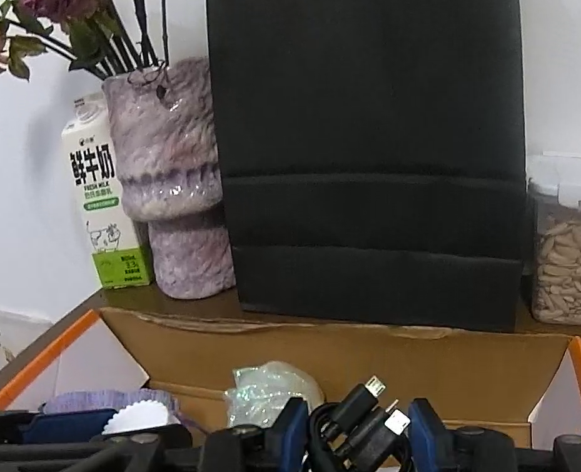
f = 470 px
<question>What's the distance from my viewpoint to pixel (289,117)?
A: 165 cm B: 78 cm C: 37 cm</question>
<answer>C</answer>
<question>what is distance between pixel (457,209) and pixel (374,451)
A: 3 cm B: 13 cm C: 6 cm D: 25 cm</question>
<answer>D</answer>
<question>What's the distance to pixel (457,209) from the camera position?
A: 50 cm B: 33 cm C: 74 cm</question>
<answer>B</answer>
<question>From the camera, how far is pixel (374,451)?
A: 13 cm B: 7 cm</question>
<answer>A</answer>
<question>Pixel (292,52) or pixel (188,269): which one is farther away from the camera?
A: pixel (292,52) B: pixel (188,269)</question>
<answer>B</answer>
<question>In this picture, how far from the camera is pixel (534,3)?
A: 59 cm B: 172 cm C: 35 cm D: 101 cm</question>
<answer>C</answer>
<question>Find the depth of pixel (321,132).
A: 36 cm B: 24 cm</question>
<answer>A</answer>
